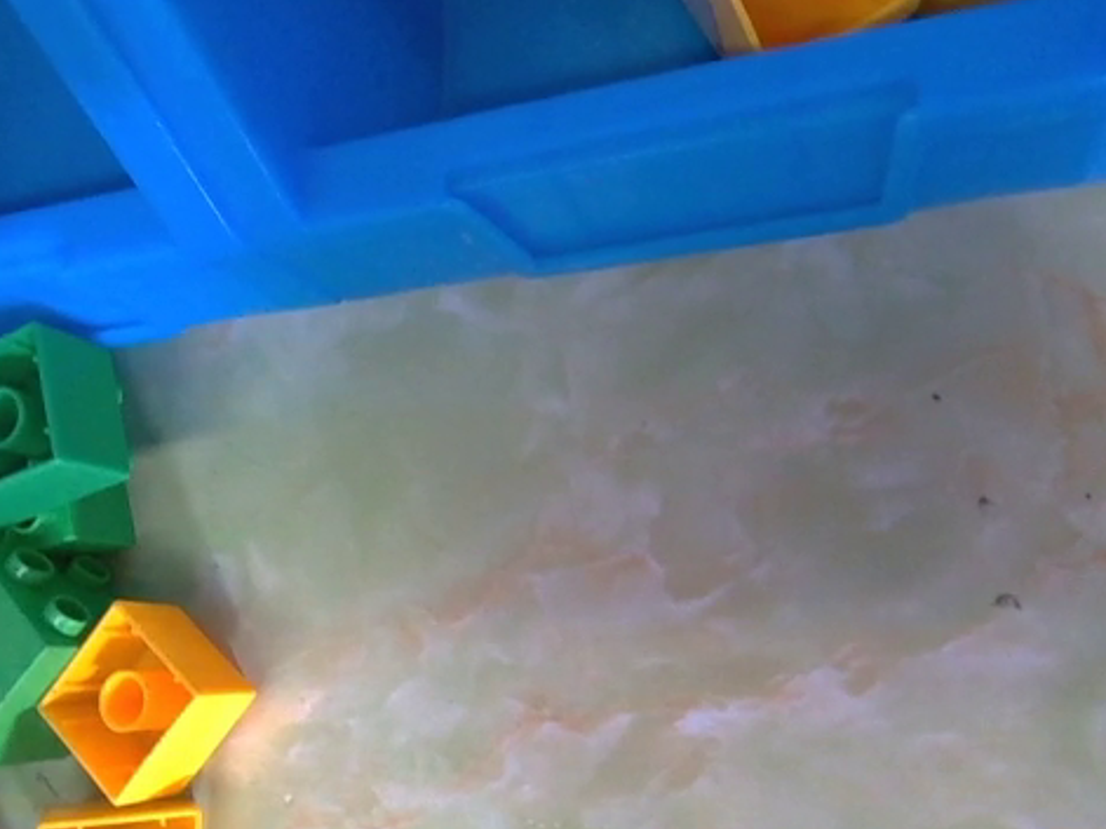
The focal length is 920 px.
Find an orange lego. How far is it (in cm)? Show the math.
Location: (149, 696)
Endpoints: (78, 654), (210, 755)
Size in pixels = sqrt((210 - 78)^2 + (755 - 654)^2) = 166 px
Real size: about 3.7 cm
Depth = focal length * real size / size in pixels = 920 * 3.7 / 166 = 20.5 cm
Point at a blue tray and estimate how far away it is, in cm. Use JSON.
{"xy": [233, 163], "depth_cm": 15.0}
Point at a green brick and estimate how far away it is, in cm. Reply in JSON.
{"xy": [8, 433], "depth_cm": 19.5}
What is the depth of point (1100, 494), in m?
0.169
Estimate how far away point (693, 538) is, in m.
0.190
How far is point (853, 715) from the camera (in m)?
0.177
